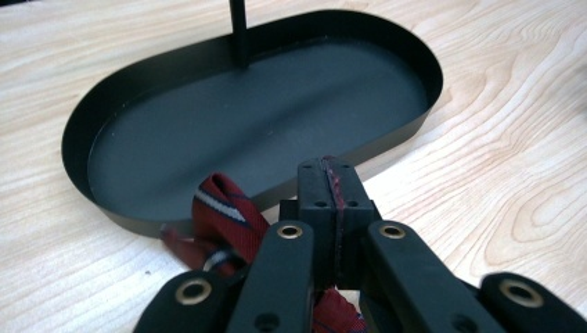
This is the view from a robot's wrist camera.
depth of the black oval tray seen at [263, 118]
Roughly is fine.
25 cm.
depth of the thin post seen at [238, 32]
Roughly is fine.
26 cm.
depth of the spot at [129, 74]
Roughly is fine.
24 cm.
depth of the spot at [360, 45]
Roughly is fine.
31 cm.
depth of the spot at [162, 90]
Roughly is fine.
26 cm.
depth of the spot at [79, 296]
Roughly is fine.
17 cm.
